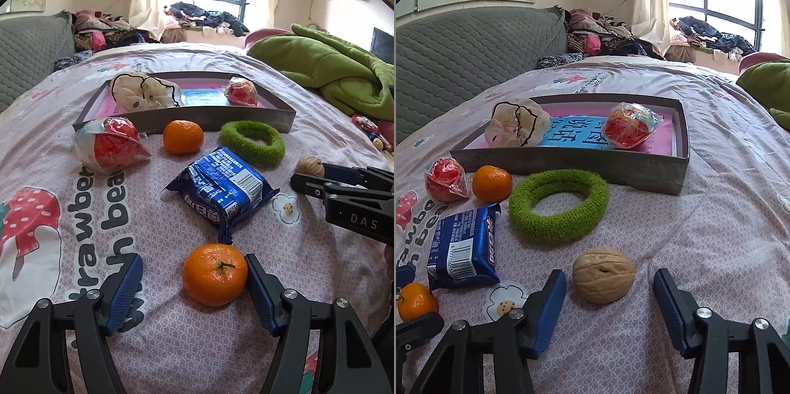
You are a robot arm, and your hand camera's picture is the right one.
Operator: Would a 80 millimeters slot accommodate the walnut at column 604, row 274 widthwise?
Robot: Yes.
